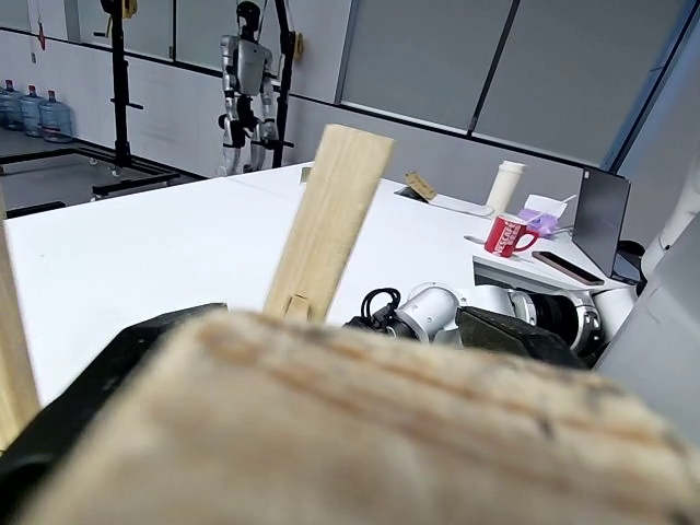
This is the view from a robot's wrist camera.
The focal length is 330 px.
### camera to the spot at pixel (263, 411) distance pls
about 1.9 inches

### Distance from the red mug near (506, 235) to the spot at pixel (265, 473)?
about 33.3 inches

### What's farther from the viewpoint: the spot at pixel (265, 473) or the red mug near (506, 235)?
the red mug near (506, 235)

